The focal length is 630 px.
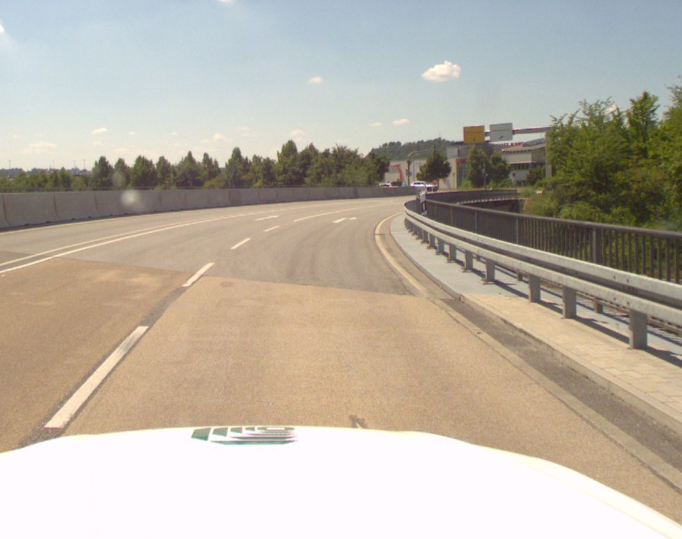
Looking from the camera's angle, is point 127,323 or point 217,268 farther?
point 217,268

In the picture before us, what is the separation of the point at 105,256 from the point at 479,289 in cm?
804

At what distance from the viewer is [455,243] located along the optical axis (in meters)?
11.8

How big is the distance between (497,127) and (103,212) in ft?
196

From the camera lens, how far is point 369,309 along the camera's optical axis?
27.7 feet

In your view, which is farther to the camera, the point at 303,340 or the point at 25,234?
the point at 25,234

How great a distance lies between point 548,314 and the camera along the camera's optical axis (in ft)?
25.5

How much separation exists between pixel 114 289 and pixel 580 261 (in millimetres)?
6327

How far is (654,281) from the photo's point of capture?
5569 millimetres

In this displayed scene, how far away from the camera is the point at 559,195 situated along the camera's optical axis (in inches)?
2641

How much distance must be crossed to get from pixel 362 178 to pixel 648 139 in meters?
31.5

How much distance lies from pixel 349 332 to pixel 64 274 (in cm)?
600

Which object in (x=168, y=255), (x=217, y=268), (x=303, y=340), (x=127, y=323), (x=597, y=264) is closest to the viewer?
(x=303, y=340)

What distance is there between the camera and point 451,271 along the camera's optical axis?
37.6 ft

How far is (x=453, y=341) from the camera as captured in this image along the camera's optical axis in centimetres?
673

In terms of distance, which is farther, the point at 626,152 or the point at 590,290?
the point at 626,152

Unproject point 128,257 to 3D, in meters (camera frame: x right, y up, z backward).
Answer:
(-4.77, 0.25, -13.47)

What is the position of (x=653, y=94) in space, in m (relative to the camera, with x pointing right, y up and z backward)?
(27.29, 15.82, -60.96)

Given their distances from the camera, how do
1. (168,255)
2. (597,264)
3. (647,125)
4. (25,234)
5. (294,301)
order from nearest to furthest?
1. (597,264)
2. (294,301)
3. (168,255)
4. (25,234)
5. (647,125)

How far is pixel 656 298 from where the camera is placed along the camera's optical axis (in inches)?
227

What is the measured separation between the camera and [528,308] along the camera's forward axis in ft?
26.5

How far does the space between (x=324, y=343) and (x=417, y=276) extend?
547 centimetres

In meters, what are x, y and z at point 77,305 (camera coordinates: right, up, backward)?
(-3.46, -0.48, -7.87)
